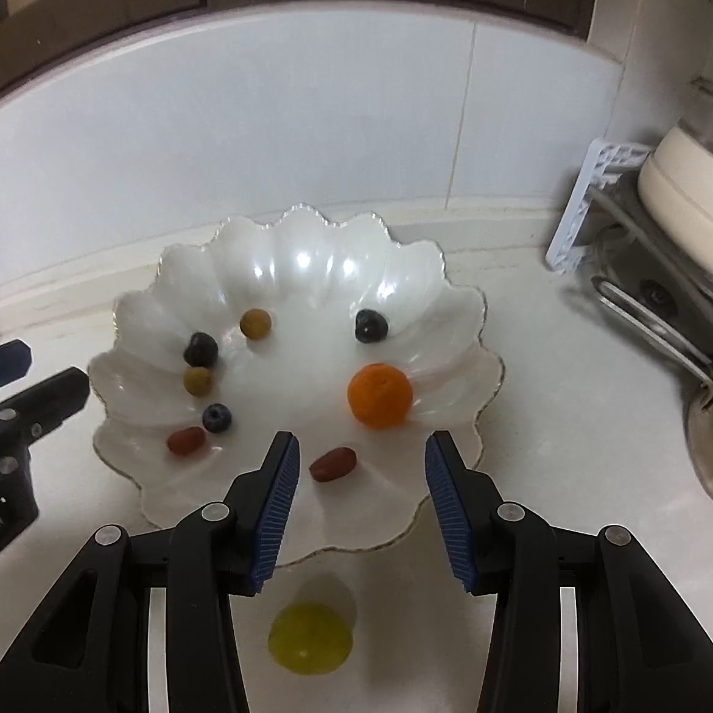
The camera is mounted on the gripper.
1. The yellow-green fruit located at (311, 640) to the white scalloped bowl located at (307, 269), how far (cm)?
I get 28.7 centimeters.
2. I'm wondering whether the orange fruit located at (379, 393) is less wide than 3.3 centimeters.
no
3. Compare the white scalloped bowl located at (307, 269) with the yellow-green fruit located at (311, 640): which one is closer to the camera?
The yellow-green fruit is closer.
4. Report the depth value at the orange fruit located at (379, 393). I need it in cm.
Around 24.9 centimeters.
